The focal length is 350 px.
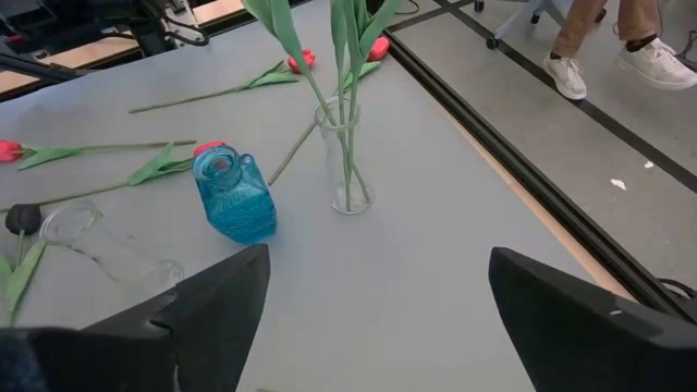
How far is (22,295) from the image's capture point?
42.1 centimetres

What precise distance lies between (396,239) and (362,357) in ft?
0.448

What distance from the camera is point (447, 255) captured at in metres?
0.398

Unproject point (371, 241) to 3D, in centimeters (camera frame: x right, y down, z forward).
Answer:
(2.6, 5.1, 41.8)

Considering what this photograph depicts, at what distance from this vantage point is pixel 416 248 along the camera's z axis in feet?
1.333

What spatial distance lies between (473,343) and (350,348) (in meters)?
0.121

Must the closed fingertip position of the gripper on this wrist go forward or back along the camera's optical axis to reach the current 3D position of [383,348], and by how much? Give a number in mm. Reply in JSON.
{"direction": "forward", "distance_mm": 240}

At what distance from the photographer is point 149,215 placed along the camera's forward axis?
0.470 m

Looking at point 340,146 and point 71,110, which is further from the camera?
point 71,110

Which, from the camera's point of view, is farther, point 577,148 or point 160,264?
point 577,148

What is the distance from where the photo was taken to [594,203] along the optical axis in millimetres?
1331

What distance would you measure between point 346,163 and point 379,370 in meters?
0.211

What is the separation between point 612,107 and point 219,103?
1.761 meters

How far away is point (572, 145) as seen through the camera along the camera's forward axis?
1495 mm

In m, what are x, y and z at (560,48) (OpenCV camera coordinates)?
(0.974, -0.693, 1.614)

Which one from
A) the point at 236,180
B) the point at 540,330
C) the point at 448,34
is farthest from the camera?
the point at 448,34

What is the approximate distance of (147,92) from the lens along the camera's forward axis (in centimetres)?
61.0

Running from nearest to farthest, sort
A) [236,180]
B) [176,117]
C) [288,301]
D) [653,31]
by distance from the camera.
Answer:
[236,180]
[288,301]
[176,117]
[653,31]

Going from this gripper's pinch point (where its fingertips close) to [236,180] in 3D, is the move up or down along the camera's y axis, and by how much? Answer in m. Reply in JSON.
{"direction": "up", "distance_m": 0.036}

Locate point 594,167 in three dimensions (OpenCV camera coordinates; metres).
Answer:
(0.994, -0.126, 1.421)

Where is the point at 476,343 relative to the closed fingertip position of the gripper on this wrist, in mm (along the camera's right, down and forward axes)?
(114, 124, 234)

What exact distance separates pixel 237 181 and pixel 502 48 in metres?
1.985

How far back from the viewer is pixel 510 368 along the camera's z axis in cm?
32.8

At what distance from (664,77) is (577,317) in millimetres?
1916

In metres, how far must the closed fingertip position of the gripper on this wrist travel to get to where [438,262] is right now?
0.304

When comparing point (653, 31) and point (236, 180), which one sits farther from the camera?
point (653, 31)

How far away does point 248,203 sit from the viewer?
352 mm
